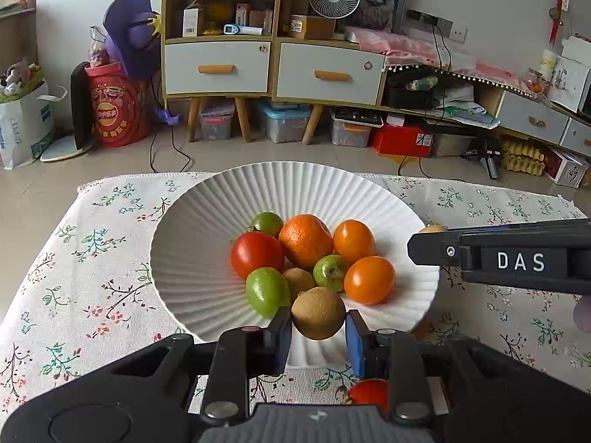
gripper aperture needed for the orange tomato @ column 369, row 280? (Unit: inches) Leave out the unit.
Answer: 1.2
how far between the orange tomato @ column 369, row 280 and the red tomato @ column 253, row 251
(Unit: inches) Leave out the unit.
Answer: 3.1
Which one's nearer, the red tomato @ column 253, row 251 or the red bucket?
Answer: red tomato
